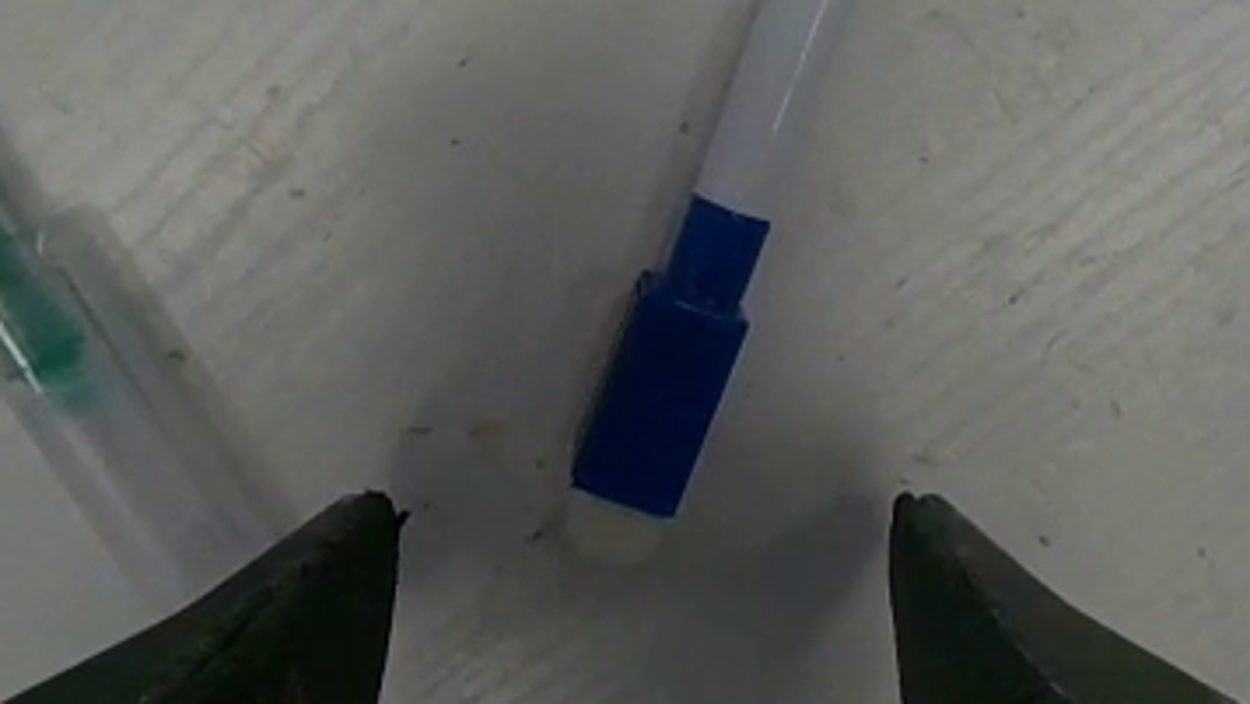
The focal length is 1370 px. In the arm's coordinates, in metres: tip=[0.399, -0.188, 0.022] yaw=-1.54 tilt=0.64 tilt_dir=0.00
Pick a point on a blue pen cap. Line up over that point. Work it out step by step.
Blue pen cap: at (663, 390)
Where the gripper would land: (651, 513)
Error right in the image ≈ 0.001 m
Error up in the image ≈ 0.015 m
Image right, in the arm's axes = (cos(yaw), sin(yaw)) = (cos(-1.54), sin(-1.54)) = (0.031, -1.000)
Image up, in the arm's axes = (-sin(yaw), cos(yaw)) = (1.000, 0.031)
Move = error right × image right + error up × image up = 0.001 × (0.031, -1.000) + 0.015 × (1.000, 0.031) = (0.015, -0.001) m
Target = tip + move = (0.399, -0.188) + (0.015, -0.001) = (0.414, -0.189) m
Length of the move = √(0.015² + (-0.001)²) = 0.015 m
Already lined up (within 0.02 m)? 0.015 < 0.02, so yes
